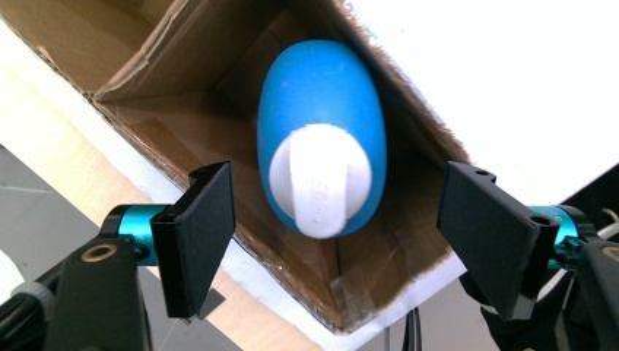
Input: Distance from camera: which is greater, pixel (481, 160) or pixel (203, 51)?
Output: pixel (481, 160)
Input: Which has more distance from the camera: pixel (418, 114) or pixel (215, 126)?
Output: pixel (215, 126)
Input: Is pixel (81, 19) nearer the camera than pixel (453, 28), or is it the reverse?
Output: pixel (81, 19)
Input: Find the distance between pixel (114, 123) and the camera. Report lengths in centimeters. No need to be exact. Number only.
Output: 12
